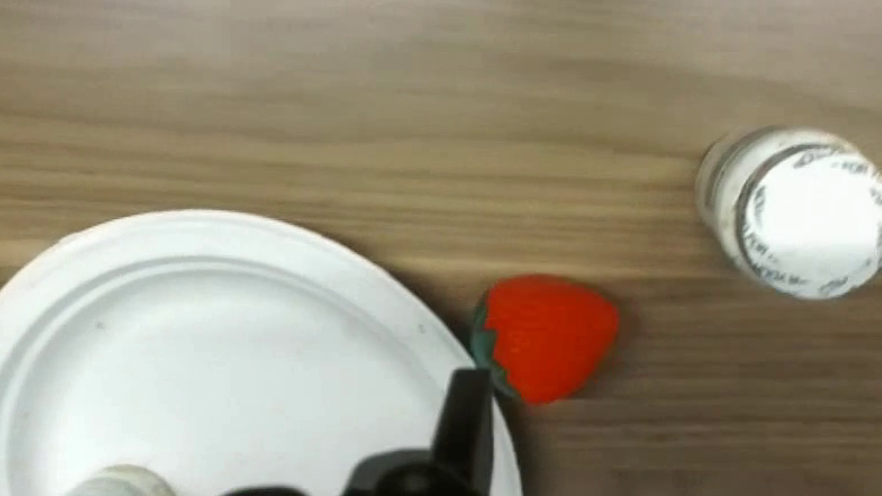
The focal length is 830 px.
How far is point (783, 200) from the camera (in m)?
0.21
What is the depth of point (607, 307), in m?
0.28
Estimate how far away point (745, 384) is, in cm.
31.4
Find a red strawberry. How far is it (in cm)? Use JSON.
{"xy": [544, 328], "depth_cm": 26.7}
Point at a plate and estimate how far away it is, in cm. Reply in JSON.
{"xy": [201, 349], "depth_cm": 31.6}
